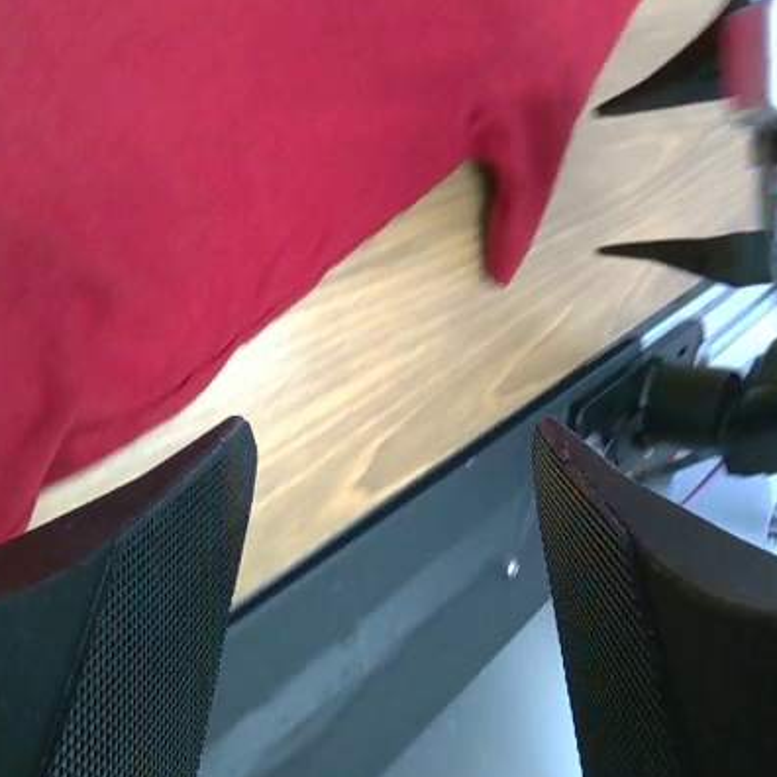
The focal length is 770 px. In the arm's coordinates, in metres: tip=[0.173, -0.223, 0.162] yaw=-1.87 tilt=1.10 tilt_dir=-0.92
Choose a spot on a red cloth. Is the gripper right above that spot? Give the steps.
Red cloth: pixel (108, 103)
Where the gripper would land: (69, 381)
Offset right in the image ≈ 0.015 m
Offset up in the image ≈ 0.089 m
Image right, in the arm's axes = (cos(yaw), sin(yaw)) = (cos(-1.87), sin(-1.87)) = (-0.295, -0.956)
Image up, in the arm's axes = (-sin(yaw), cos(yaw)) = (0.956, -0.295)
Move = offset right · image right + offset up · image up = 0.015 · (-0.295, -0.956) + 0.089 · (0.956, -0.295) = (0.081, -0.041) m
New position = tip + move = (0.173, -0.223) + (0.081, -0.041) = (0.254, -0.264) m
Length of the move = √(0.081² + (-0.041)²) = 0.091 m
Lined up (within 0.02 m)? 0.091 ≥ 0.02, so no
